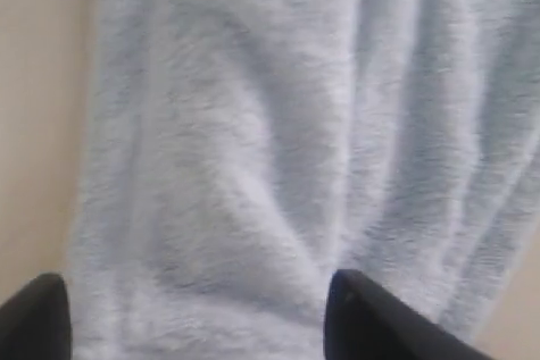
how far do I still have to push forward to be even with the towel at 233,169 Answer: Roughly 7.1 cm
